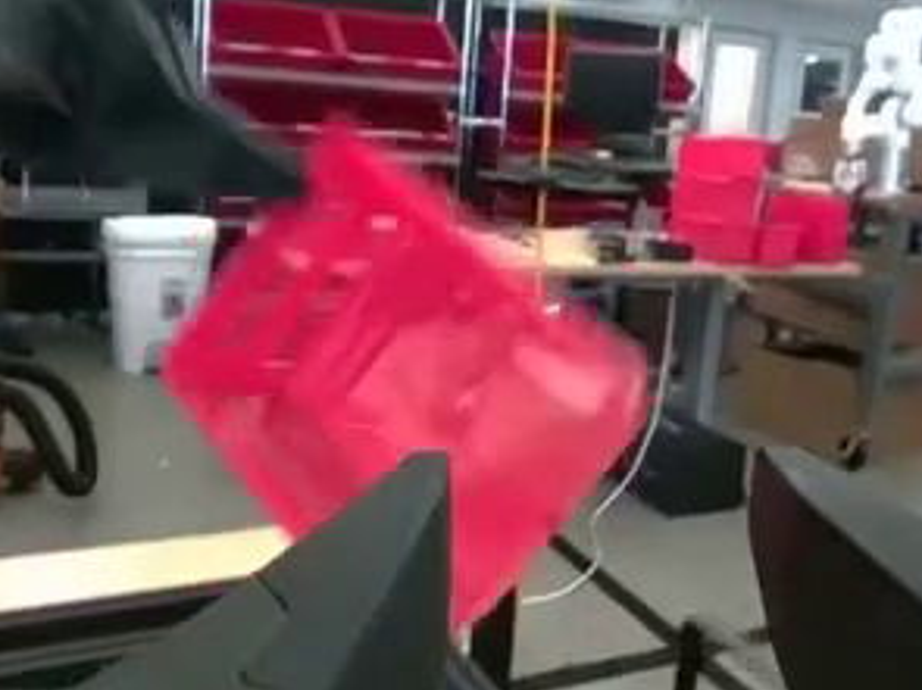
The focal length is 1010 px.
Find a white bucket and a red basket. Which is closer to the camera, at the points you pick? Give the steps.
White bucket: at (160, 245), depth ≈ 393.3 cm
Red basket: at (376, 345), depth ≈ 35.6 cm
Depths: 35.6 < 393.3
Closer to the camera: red basket
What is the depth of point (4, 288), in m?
3.816
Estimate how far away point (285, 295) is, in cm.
37.3
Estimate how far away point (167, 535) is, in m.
2.664
